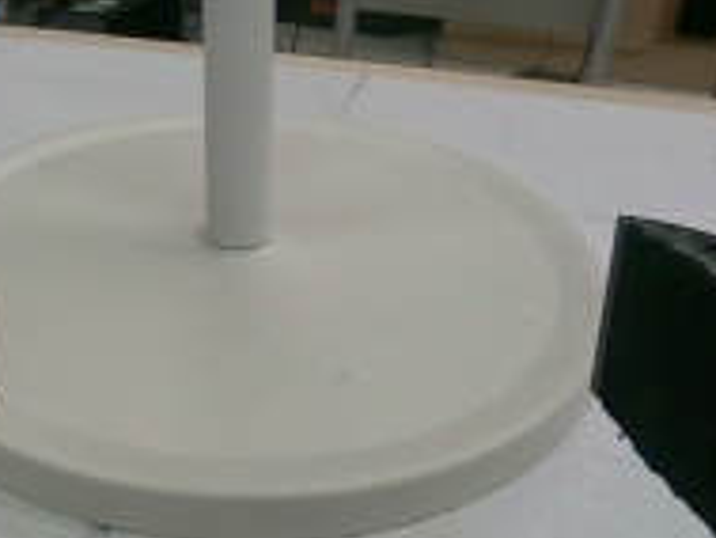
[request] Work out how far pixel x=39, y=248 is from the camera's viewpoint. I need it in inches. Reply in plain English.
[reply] The range from the camera to pixel x=39, y=248 is 9.0 inches.
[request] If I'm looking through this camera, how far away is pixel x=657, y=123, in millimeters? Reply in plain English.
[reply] The depth of pixel x=657, y=123 is 389 millimeters.
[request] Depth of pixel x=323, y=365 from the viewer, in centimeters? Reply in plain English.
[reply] Looking through the camera, pixel x=323, y=365 is about 19.7 centimeters away.
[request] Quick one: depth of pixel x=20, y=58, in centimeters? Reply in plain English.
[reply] Relative to the camera, pixel x=20, y=58 sits at a depth of 41.4 centimeters.
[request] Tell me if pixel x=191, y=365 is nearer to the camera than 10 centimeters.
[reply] no
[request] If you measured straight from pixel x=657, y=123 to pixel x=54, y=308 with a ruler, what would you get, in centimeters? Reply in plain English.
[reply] The distance of pixel x=657, y=123 from pixel x=54, y=308 is about 28.7 centimeters.
